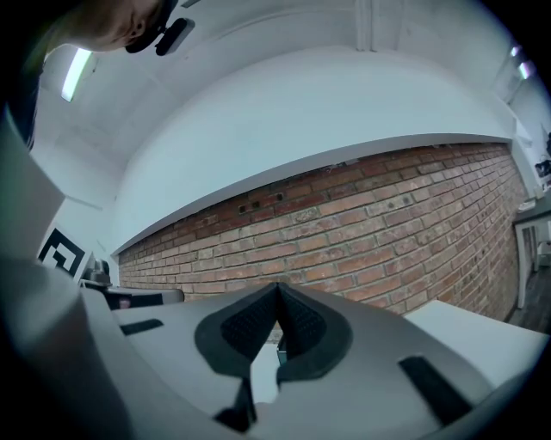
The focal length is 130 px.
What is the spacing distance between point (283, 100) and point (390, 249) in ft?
2.900

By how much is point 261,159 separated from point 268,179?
0.085 meters

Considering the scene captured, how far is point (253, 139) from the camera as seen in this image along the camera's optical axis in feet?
1.738

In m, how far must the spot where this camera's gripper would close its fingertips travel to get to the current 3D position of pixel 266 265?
0.448

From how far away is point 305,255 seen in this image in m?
0.497

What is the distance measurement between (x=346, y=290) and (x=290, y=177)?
537 mm

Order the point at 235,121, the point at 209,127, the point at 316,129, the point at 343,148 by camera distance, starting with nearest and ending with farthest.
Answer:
the point at 343,148 → the point at 316,129 → the point at 235,121 → the point at 209,127

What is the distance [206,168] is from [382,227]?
0.835 meters

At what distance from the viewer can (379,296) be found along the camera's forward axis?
377 mm

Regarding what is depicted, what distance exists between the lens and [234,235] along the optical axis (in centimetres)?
61.0

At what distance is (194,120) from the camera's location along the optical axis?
80.9 centimetres

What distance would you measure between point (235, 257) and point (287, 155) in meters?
0.492

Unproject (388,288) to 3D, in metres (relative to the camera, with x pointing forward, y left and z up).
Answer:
(0.372, -0.422, -0.258)

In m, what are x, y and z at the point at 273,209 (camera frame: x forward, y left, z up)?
(0.583, 0.019, 0.052)

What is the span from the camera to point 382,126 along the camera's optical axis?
37.5 centimetres

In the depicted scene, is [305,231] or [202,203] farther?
[202,203]

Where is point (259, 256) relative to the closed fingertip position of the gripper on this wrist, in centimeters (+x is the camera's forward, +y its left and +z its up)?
(44.3, 7.1, -10.2)

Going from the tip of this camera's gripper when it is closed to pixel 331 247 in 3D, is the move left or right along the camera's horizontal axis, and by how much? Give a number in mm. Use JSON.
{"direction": "right", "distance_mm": 216}

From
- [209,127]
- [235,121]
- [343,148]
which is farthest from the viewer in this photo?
[209,127]

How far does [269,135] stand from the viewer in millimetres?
510

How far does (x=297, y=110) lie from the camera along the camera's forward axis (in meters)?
0.509

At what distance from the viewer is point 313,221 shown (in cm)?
52.0

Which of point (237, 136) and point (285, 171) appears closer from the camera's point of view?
point (285, 171)

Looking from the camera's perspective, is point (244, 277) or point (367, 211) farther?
point (244, 277)

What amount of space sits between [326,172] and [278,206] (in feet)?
0.888

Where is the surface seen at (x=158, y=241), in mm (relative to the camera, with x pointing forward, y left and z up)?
(803, 928, -165)

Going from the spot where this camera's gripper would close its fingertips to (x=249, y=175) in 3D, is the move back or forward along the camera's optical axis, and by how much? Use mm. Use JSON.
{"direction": "forward", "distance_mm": 379}
